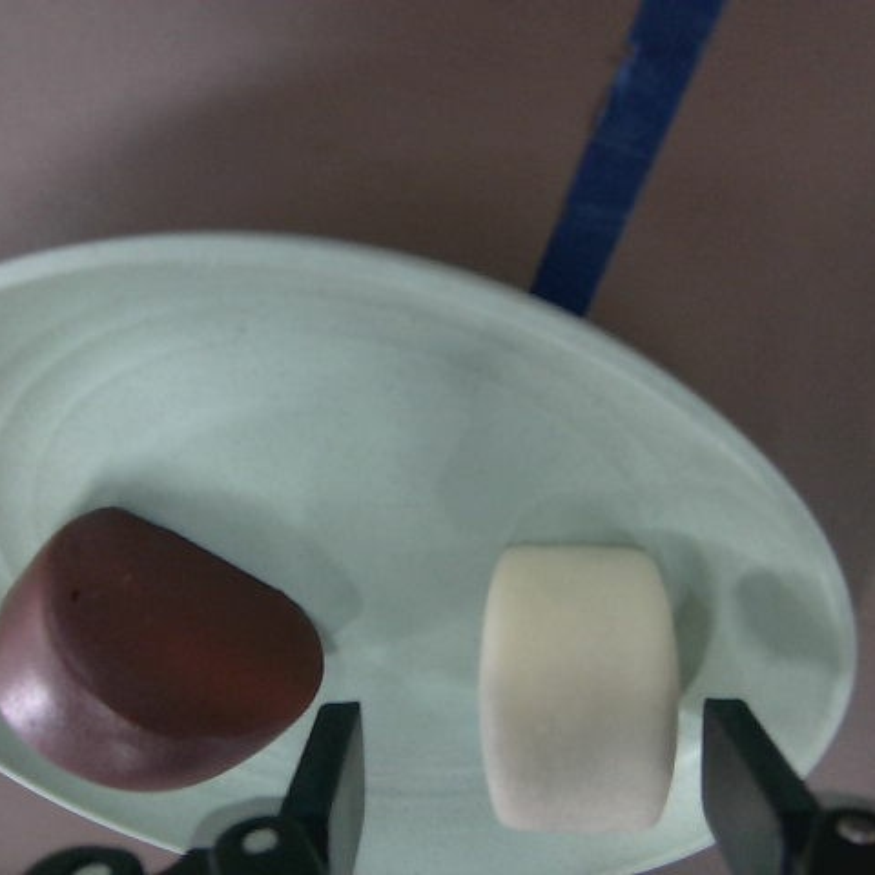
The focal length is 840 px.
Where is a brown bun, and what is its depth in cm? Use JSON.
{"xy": [150, 651], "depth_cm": 15.6}
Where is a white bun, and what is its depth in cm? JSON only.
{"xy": [578, 684], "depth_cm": 14.7}
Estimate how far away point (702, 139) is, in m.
0.115
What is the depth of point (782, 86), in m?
0.110
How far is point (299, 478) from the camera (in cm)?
16.3
